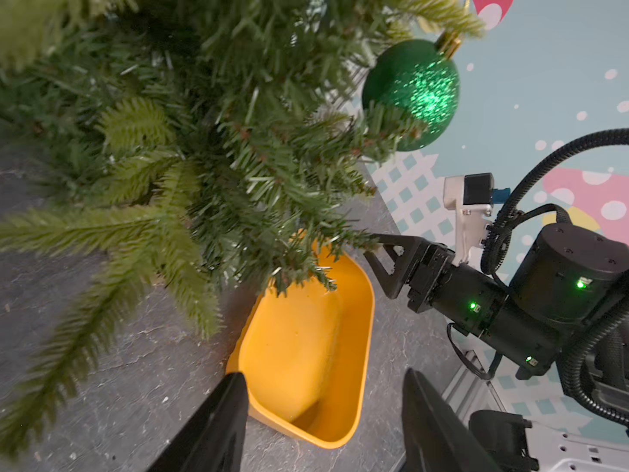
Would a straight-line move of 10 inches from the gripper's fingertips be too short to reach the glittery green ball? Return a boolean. false
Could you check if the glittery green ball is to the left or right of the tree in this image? right
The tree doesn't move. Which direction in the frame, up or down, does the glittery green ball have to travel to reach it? down
